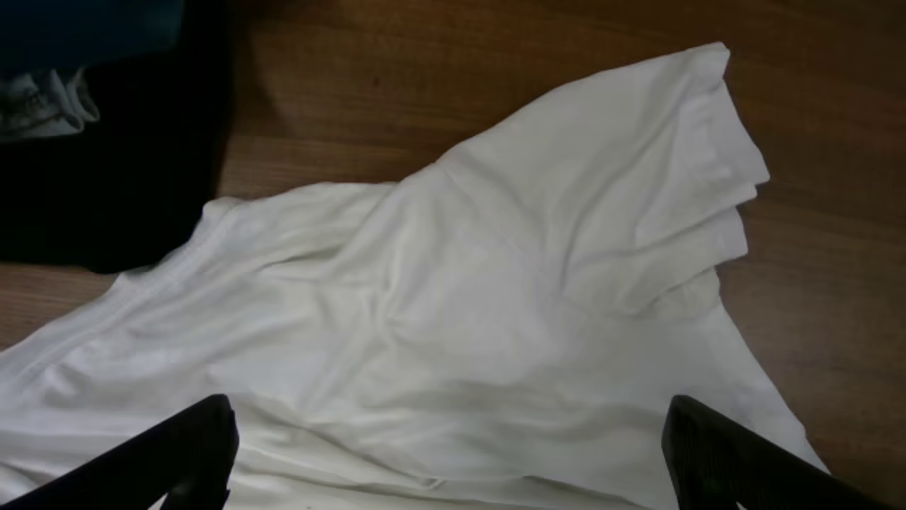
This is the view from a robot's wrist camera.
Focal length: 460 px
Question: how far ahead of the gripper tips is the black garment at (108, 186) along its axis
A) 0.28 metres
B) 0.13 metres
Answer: B

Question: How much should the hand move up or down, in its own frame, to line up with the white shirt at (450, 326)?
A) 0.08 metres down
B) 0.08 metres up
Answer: A

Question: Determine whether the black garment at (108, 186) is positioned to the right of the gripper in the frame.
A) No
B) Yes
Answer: A

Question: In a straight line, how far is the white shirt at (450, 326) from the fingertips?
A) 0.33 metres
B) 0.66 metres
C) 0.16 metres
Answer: C

